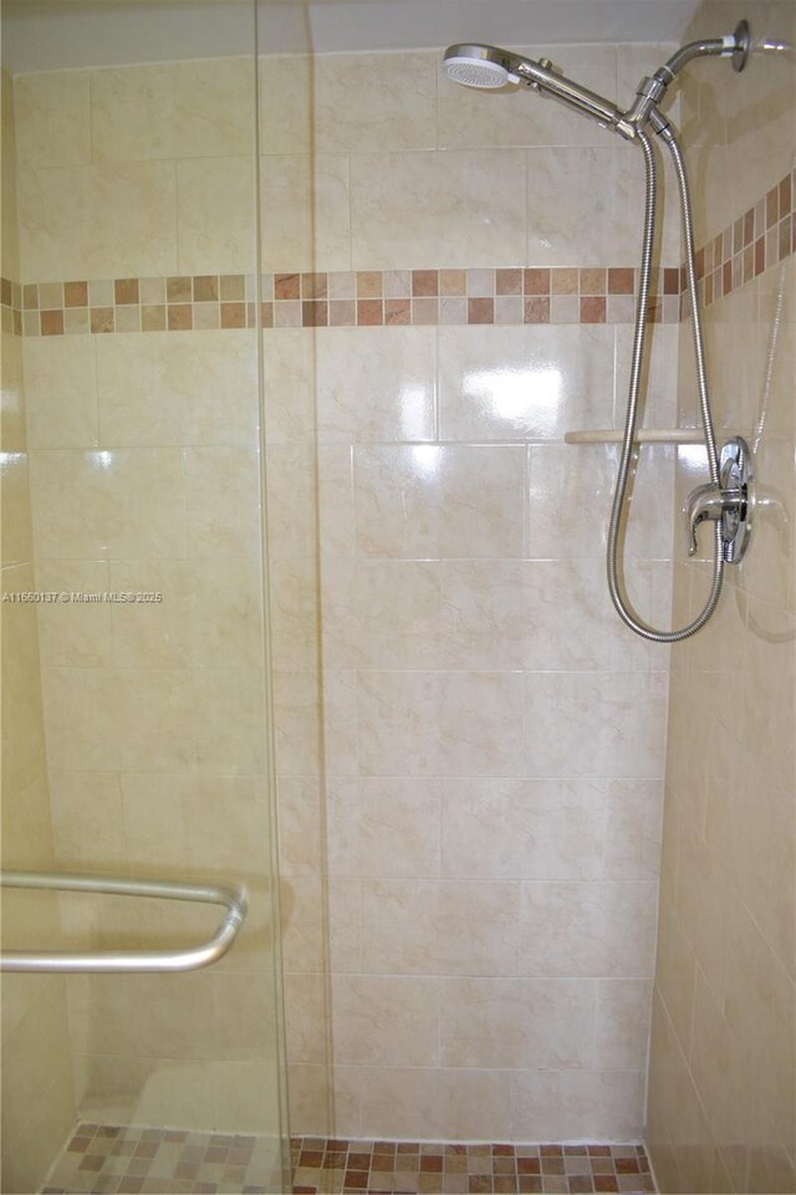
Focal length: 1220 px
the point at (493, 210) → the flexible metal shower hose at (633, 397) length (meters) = 0.45
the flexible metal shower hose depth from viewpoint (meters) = 2.04
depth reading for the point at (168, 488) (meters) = 1.62
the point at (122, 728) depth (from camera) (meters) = 1.59
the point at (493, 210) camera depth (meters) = 2.19
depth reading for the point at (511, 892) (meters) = 2.35
